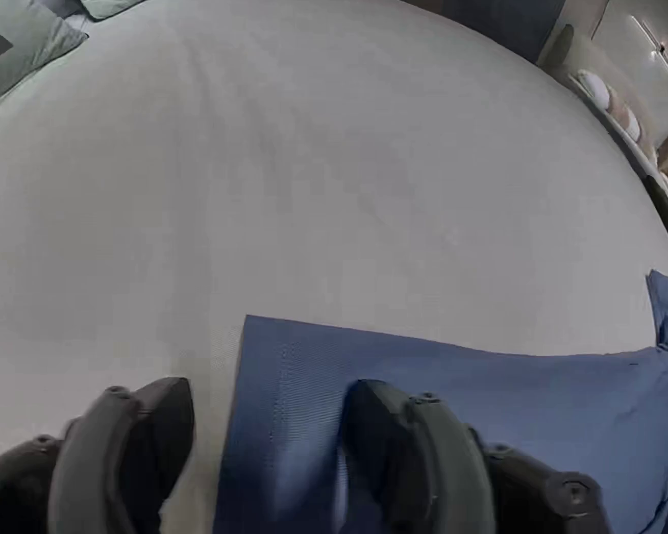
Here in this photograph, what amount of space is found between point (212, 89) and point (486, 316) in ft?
0.825

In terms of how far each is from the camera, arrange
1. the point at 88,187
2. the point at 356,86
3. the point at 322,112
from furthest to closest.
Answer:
the point at 356,86
the point at 322,112
the point at 88,187

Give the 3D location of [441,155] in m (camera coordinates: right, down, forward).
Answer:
(0.087, -0.085, 0.210)

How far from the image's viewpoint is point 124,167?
13.7cm

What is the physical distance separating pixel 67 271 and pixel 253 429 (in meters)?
0.120

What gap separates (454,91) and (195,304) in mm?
363

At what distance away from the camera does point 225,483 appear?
0.099 metres

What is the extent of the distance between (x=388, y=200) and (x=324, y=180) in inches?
1.57

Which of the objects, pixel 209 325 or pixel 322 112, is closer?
pixel 209 325

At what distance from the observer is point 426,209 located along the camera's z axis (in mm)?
175

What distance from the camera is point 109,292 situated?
0.104m

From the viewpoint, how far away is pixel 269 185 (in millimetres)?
154

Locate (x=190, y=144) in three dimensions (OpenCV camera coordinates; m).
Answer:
(-0.088, -0.078, 0.156)

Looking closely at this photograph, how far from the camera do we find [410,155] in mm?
198

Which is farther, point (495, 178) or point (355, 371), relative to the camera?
point (495, 178)

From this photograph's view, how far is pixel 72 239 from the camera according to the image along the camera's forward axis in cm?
10.8

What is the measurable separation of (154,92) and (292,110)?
0.392 feet

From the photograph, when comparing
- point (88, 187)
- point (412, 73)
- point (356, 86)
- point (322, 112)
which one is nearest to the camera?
point (88, 187)

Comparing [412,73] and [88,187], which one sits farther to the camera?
[412,73]

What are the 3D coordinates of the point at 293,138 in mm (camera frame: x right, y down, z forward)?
(-25, -84, 178)

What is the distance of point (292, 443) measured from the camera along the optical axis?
0.113 m

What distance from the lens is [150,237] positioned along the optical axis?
122 mm

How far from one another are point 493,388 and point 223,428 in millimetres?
149
